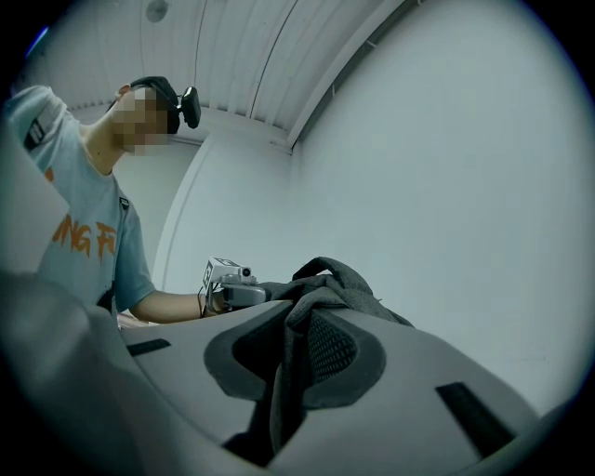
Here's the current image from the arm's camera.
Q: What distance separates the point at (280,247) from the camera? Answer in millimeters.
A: It's 1256 millimeters away.
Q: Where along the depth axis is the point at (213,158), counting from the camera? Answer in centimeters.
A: Somewhere near 120.7 centimeters.
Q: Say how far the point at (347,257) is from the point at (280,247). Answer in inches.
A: ~27.2 inches
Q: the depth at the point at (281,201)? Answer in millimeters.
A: About 1394 millimeters from the camera.
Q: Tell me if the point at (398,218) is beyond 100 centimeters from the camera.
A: No
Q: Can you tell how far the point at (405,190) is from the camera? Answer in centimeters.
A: 45.8 centimeters from the camera.
